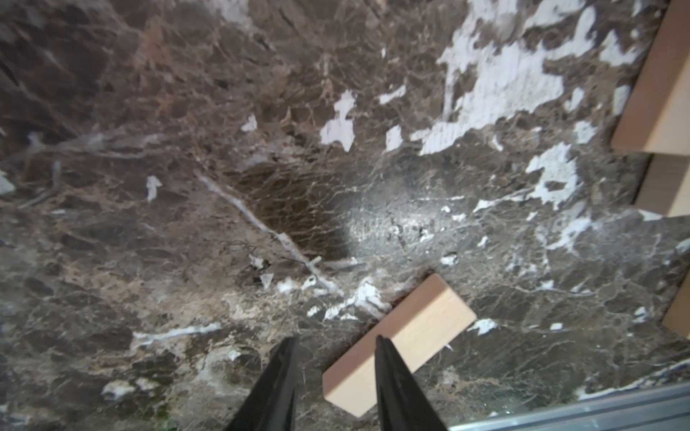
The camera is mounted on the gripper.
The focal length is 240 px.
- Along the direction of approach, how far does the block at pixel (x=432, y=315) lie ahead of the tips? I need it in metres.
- 0.026 metres.
